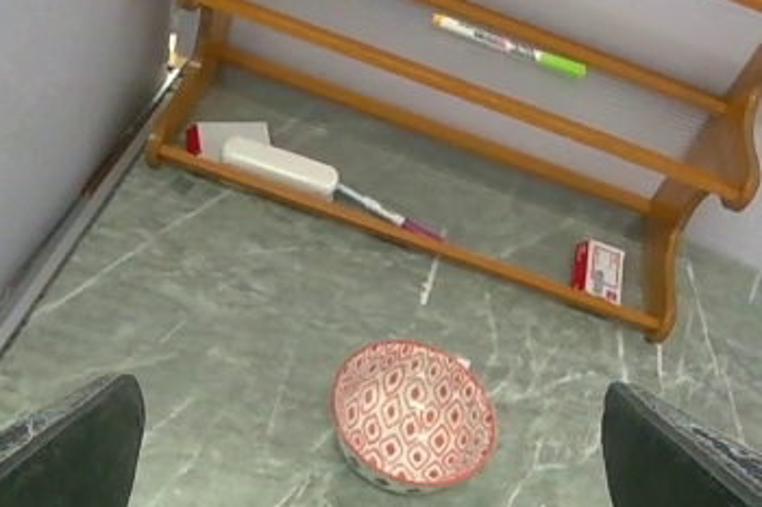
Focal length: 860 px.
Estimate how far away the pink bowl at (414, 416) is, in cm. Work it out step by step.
Physical size: about 11.3 cm
Edge pixels: (335, 426), (490, 404)
Size in the image = sqrt((490 - 335)^2 + (426 - 404)^2) = 157 px
Distance from the camera = focal length * physical size / size in the image = 860 * 11.3 / 157 = 61.9 cm
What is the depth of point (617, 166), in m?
0.87
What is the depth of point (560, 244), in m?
0.83
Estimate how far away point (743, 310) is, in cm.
85.7
